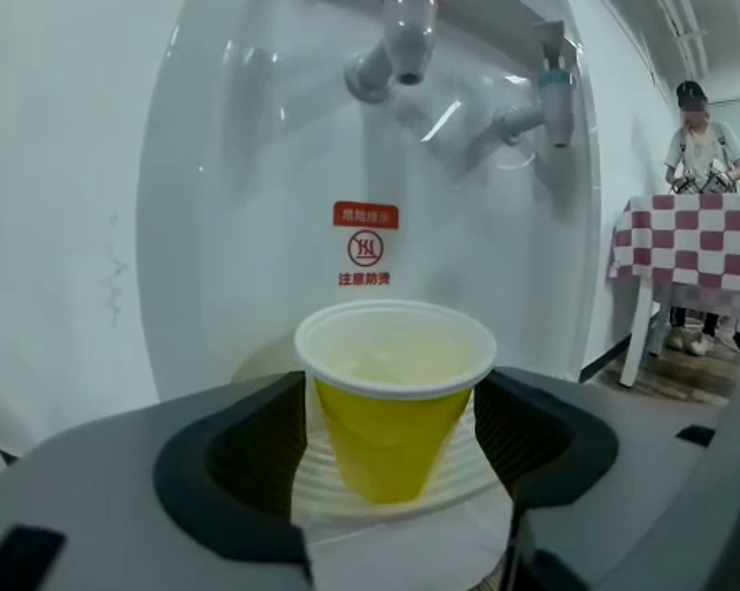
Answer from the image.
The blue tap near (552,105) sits 95 mm from the camera.
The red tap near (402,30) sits 55 mm from the camera.
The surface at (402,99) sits 103 mm from the camera.
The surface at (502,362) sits 173 mm from the camera.
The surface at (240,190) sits 91 mm from the camera.
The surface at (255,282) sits 103 mm from the camera.
